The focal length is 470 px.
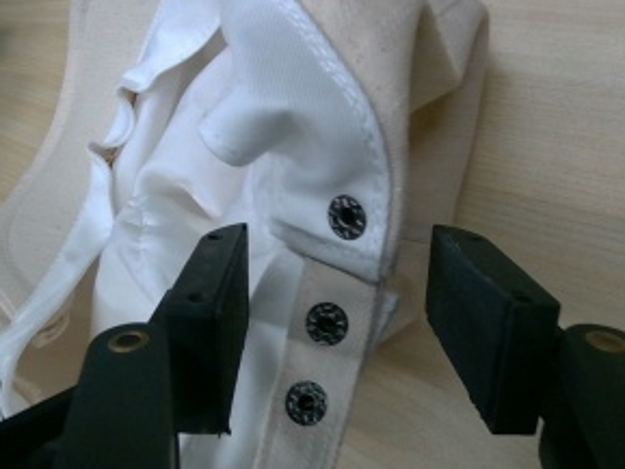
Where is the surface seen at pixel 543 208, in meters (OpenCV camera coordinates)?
(0.073, -0.008, 0.151)

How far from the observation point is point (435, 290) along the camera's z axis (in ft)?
0.329

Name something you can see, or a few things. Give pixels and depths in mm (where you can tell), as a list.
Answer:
- cap (275,167)
- strap (334,286): 90 mm

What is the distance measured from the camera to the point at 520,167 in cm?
15.6

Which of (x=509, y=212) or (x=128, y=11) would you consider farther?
(x=128, y=11)

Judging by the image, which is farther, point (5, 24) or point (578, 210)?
point (5, 24)

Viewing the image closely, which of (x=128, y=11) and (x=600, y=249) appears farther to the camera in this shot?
(x=128, y=11)

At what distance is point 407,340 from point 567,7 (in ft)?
0.403

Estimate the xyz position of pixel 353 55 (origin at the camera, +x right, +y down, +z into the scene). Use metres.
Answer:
(0.007, -0.031, 0.081)

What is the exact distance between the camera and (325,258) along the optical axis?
3.58 inches

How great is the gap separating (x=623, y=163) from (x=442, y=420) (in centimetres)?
9.8

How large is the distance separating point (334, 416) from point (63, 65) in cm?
29.6

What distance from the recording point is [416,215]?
0.459ft

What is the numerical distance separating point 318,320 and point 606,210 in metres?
0.104

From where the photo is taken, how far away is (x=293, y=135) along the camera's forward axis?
0.088 metres

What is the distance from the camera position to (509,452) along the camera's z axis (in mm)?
147

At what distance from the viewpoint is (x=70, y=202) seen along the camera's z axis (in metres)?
0.260

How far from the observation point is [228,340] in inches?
3.11
